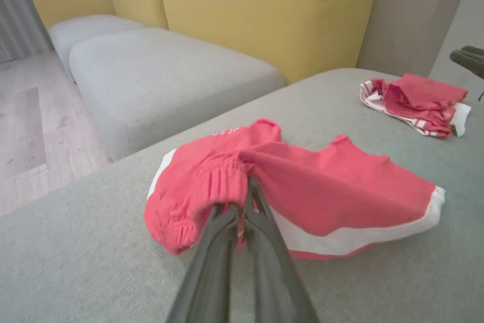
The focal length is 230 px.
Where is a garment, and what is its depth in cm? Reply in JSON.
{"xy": [417, 99], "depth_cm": 37.7}
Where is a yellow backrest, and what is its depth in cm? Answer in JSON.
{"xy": [296, 27], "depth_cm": 69.4}
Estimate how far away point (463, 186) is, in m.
0.295
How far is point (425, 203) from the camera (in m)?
0.242
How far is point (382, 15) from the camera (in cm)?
75.4
